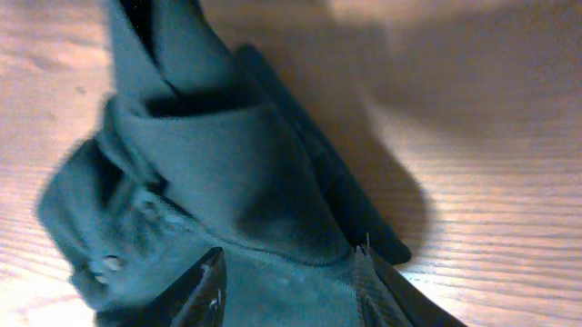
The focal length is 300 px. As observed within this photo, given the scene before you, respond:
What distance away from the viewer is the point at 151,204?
0.15 m

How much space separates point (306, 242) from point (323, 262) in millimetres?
14

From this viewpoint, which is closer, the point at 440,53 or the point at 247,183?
the point at 247,183

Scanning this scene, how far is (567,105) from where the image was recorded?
13.7 centimetres

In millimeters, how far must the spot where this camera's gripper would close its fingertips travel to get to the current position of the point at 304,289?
79

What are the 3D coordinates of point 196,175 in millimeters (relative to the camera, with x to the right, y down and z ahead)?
(-38, 6, 122)

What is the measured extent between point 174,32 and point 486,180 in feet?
0.53

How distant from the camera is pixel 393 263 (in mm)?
163

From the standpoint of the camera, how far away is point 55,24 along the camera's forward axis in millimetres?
220

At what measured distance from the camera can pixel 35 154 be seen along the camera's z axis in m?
0.24

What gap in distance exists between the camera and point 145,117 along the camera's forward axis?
120 mm

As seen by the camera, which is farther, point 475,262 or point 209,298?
point 475,262

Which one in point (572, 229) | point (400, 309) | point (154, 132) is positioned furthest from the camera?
point (572, 229)

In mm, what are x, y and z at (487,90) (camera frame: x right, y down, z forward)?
(99, -36, 146)

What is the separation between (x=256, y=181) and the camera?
12.4cm

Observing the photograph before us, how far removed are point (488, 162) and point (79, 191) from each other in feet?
0.71

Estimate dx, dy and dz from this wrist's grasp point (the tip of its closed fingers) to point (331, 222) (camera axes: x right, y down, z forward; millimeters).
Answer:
(20, -6, 44)

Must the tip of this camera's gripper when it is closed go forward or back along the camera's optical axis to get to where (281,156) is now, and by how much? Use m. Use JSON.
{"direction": "forward", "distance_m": 0.032}

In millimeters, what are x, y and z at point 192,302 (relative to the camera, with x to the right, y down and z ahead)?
(-21, 30, 63)

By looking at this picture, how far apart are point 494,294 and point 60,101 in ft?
1.05

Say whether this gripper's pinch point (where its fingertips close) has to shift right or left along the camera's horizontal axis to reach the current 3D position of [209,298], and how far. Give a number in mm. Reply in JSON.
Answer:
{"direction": "left", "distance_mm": 20}

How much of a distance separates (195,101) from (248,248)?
0.223 feet

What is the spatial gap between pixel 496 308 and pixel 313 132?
13.7 centimetres

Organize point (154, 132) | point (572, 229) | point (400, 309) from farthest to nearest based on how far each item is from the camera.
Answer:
point (572, 229) > point (154, 132) > point (400, 309)

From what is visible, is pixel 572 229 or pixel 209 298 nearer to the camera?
pixel 209 298

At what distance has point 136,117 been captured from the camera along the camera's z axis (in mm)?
121

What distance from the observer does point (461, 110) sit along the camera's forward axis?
0.15m
